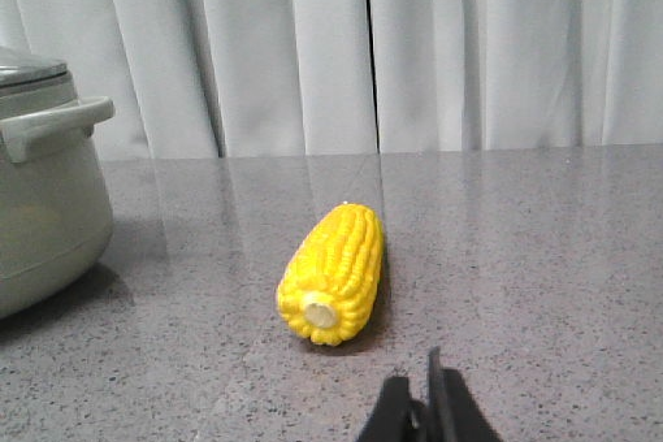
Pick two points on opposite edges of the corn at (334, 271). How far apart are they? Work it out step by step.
Actual size ≈ 5.3 cm
Endpoints: (295, 252), (377, 293)
Apparent size = √((377 − 295)² + (293 − 252)²) = 92 px
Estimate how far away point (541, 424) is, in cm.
27.7
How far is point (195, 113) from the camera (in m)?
0.78
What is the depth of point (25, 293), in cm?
37.6
